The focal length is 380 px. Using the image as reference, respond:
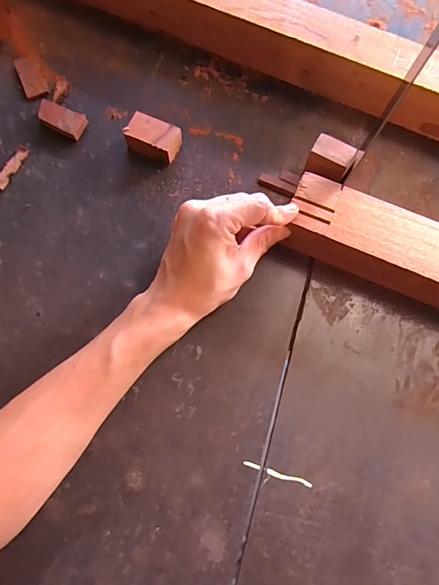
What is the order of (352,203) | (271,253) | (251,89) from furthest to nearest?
(251,89) → (271,253) → (352,203)

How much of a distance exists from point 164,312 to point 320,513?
208mm

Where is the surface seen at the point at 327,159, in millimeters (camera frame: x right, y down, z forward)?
(97, -120, 344)

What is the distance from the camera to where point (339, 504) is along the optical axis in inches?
12.46

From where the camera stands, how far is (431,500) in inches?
12.48

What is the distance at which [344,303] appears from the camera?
0.359m

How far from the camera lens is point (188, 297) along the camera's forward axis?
0.986ft

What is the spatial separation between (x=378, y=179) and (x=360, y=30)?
145 mm

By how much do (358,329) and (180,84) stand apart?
0.320 metres

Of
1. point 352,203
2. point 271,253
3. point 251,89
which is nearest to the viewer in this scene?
point 352,203

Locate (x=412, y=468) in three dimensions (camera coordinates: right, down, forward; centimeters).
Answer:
(16.2, 14.8, 32.3)

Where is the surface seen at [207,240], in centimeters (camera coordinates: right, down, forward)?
(-0.9, -3.9, 28.7)

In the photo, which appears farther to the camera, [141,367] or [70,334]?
[70,334]

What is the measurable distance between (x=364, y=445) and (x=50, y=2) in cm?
58.9

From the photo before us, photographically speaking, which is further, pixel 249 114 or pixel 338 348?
pixel 249 114

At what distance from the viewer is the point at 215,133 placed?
0.402 m

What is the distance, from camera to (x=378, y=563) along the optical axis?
303mm

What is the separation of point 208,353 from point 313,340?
0.097 meters

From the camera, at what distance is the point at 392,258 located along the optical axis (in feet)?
1.052

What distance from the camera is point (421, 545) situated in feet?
1.014

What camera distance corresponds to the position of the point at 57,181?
38.3 centimetres

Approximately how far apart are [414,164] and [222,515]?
38.3 centimetres

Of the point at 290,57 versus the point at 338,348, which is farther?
the point at 290,57
